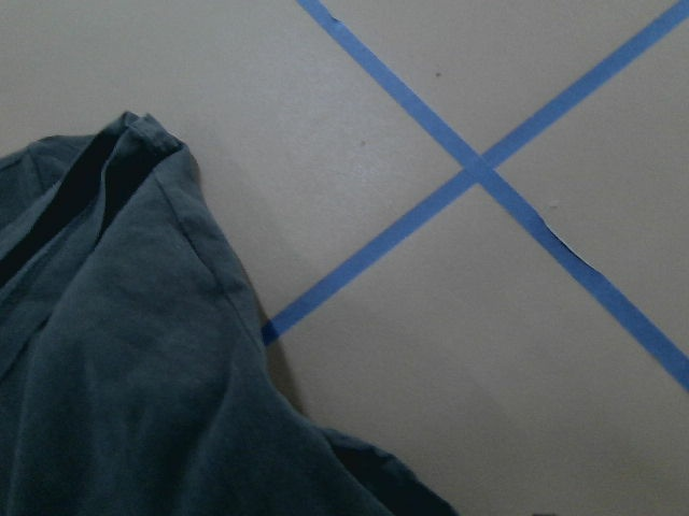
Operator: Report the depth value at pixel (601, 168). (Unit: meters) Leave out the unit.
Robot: 0.229
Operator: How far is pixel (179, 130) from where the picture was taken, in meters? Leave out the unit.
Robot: 0.292
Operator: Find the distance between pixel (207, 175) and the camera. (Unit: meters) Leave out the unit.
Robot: 0.277
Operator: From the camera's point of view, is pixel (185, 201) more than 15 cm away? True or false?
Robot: True
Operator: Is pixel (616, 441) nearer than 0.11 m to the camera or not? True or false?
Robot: False
